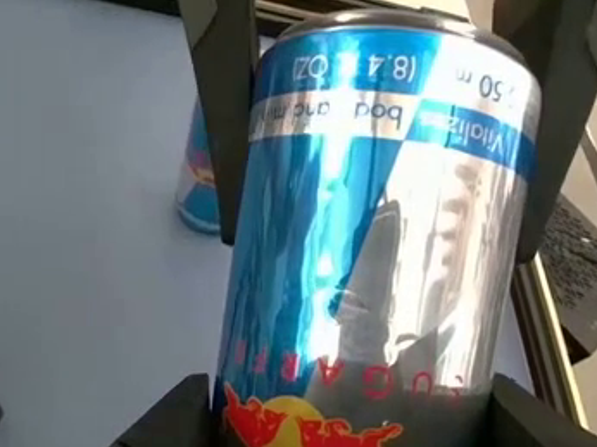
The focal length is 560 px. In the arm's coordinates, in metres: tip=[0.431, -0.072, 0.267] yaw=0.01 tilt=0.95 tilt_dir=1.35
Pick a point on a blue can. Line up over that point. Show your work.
Blue can: pixel (195, 194)
Spot straight below the gripper: (353, 400)
Gap right in the picture ≈ -0.025 m
Gap up in the picture ≈ 0.227 m
Picture right, in the arm's axes = (cos(yaw), sin(yaw)) = (cos(0.01), sin(0.01)) = (1.000, 0.010)
Picture up, in the arm's axes = (-sin(yaw), cos(yaw)) = (-0.010, 1.000)
Move = gap right · picture right + gap up · picture up = -0.025 · (1.000, 0.010) + 0.227 · (-0.010, 1.000) = (-0.027, 0.227) m
Goal = tip + move = (0.431, -0.072) + (-0.027, 0.227) = (0.404, 0.155) m
Distance to move = √((-0.027)² + 0.227²) = 0.229 m
Already lined up (within 0.02 m)? 0.229 ≥ 0.02, so no
